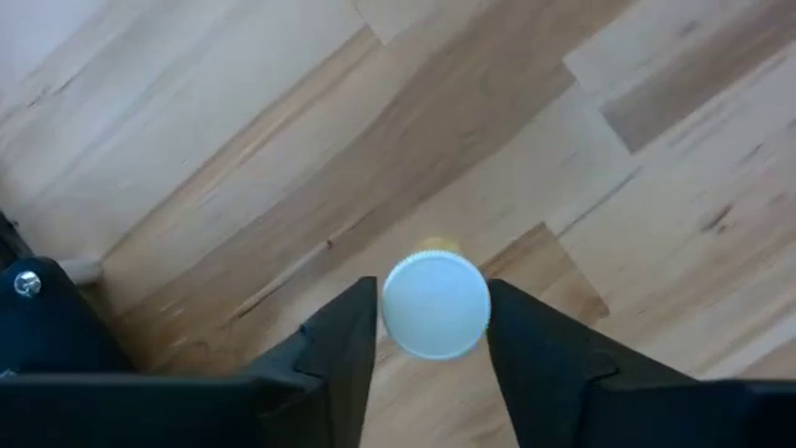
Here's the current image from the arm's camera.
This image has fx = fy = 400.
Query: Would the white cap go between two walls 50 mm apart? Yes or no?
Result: Yes
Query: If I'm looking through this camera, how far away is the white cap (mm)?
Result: 94 mm
